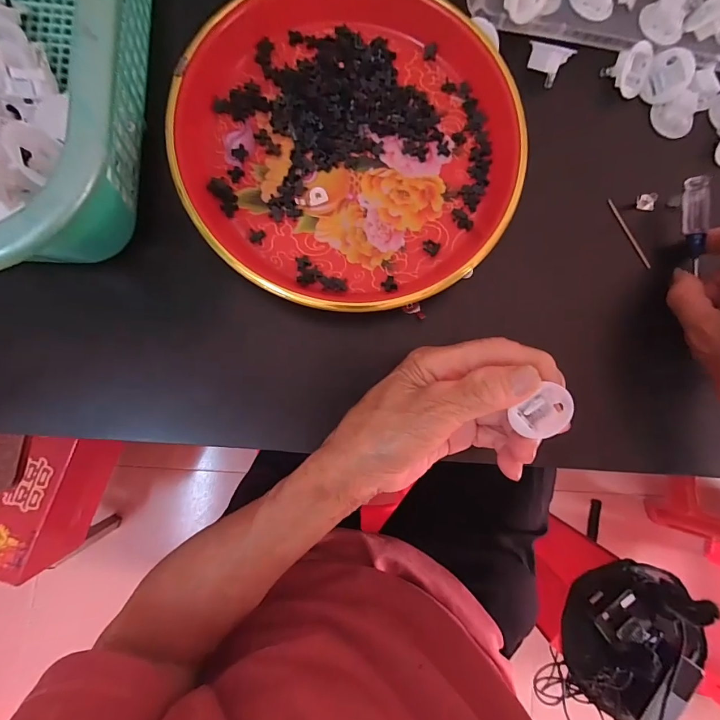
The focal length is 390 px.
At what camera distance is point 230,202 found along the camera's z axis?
260mm

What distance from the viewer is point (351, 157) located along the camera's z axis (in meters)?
0.26

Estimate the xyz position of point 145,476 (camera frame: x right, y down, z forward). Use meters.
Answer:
(-0.551, 0.298, 1.046)

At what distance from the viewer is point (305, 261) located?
25.9 centimetres

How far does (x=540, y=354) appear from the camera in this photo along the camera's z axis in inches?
8.09

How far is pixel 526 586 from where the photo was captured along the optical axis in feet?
1.37

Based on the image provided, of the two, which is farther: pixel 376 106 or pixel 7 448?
pixel 7 448

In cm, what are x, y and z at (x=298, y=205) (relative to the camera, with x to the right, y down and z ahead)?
(-3.9, -10.3, 25.9)

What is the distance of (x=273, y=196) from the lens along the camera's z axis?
26.0cm

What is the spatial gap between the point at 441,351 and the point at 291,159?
16.5cm

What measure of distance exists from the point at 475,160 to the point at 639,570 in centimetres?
75.1

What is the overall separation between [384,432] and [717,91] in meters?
0.35

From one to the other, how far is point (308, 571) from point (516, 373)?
272 millimetres

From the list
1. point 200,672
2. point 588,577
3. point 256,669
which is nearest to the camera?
point 256,669

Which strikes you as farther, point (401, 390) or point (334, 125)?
point (334, 125)

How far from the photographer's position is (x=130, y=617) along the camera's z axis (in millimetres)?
274

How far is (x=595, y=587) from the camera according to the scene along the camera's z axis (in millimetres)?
659

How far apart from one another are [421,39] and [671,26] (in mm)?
172

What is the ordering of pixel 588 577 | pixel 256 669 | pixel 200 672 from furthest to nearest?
pixel 588 577 > pixel 200 672 > pixel 256 669

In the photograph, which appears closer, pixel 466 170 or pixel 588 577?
pixel 466 170

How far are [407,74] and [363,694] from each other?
402 mm

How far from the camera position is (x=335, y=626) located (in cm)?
29.2

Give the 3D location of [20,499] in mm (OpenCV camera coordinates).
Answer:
(-520, 213, 632)
